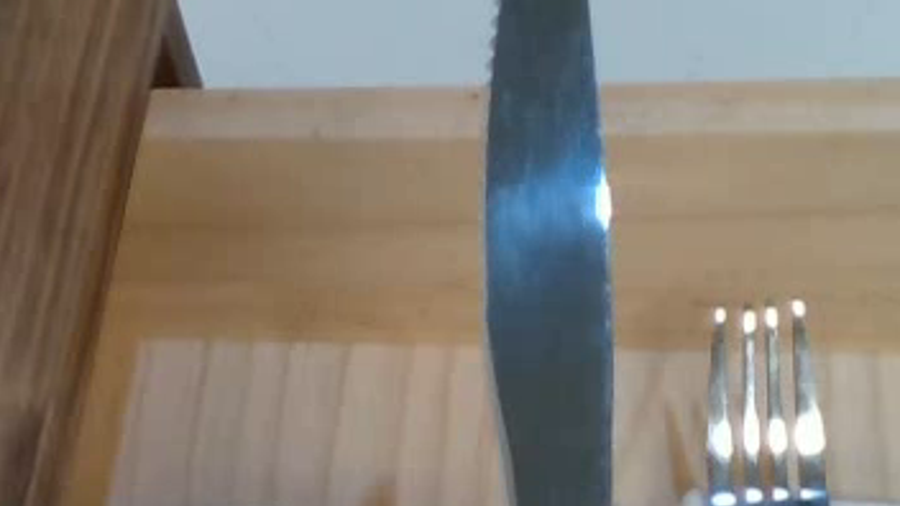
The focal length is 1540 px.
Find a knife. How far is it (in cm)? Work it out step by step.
Position in the image: (545, 175)
Opposite edges: (486, 315), (609, 313)
Apparent size = √((609 - 486)² + (315 - 313)²) = 123 px
Actual size ≈ 1.4 cm
Distance from the camera = focal length · actual size / apparent size = 1540 · 1.4 / 123 = 17.5 cm
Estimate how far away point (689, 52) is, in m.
0.514
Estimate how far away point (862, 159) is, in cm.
34.8
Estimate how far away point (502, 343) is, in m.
0.175
